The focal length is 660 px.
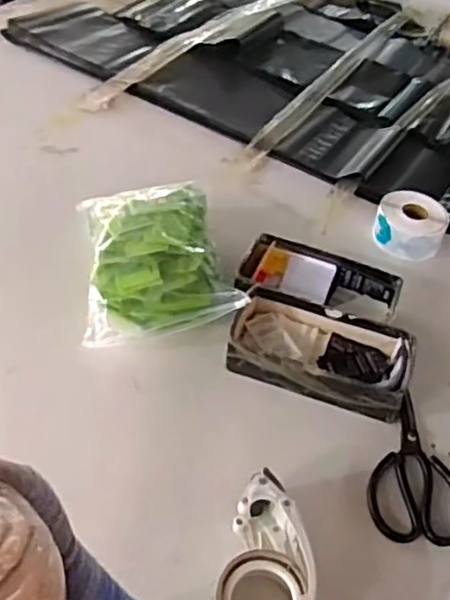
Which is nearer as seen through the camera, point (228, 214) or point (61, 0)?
point (228, 214)

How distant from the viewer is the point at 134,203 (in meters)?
0.891

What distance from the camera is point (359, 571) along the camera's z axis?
65.2cm

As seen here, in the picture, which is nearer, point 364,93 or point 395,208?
point 395,208

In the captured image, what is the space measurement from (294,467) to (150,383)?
0.193 m

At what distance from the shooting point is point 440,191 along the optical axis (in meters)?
1.072

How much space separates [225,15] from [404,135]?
20.01 inches

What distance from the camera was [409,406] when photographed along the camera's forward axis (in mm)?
770

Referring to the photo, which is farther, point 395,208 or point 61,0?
point 61,0

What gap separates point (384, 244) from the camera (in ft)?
3.161

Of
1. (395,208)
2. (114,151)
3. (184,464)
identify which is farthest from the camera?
(114,151)

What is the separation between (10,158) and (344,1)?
0.992 meters

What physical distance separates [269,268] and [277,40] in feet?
2.330

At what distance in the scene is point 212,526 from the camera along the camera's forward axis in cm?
67.2

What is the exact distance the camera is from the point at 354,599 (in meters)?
0.632

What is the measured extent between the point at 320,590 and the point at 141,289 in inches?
15.54

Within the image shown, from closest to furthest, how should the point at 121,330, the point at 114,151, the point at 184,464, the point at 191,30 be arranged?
the point at 184,464 → the point at 121,330 → the point at 114,151 → the point at 191,30

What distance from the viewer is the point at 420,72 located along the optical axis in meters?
1.355

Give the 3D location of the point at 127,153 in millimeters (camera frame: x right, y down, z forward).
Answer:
(-156, -239, 1098)

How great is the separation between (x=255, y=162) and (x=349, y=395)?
500 mm

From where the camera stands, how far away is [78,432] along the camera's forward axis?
2.446 ft

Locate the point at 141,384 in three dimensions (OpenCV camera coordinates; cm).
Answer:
(-9.5, 9.8, 78.0)

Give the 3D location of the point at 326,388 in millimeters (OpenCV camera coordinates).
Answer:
(119, 103, 761)
